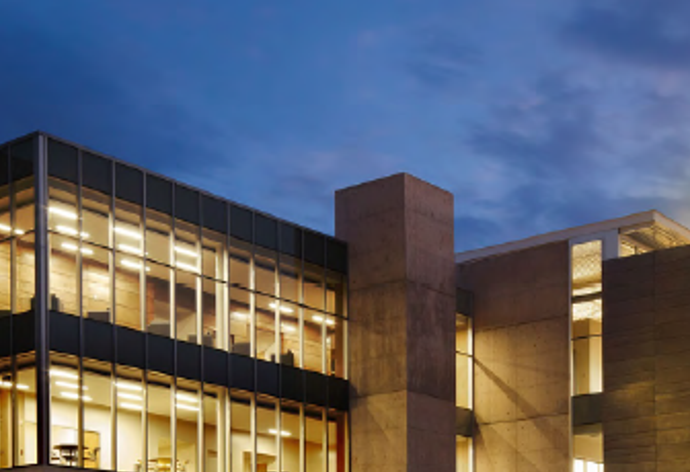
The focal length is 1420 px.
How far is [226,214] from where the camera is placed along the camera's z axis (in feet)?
138

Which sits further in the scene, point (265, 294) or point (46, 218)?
point (265, 294)

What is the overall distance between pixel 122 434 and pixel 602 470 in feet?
55.3

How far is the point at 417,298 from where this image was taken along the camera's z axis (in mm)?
44954

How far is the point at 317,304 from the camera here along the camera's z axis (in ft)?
147

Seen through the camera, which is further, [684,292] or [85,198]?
[684,292]

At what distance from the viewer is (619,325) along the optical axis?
46353mm

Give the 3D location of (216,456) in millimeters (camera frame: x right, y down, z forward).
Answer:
(-3588, 6142, 40009)

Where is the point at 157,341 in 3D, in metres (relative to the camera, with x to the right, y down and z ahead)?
(-5.07, 2.85, 38.47)

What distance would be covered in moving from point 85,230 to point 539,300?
17.1 m

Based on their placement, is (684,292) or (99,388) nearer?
(99,388)

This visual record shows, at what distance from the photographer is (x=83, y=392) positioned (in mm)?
36041

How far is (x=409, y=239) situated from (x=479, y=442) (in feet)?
25.8

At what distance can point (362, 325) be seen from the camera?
45547 mm

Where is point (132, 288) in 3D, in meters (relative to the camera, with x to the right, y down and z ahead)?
(-5.69, 1.40, 38.05)

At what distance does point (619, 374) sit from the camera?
46.0m

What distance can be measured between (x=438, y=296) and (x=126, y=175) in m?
12.0

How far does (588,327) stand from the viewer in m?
47.1

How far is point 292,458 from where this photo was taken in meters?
42.8

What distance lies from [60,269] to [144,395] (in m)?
4.28

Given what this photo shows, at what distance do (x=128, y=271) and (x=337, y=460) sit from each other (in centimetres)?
1058
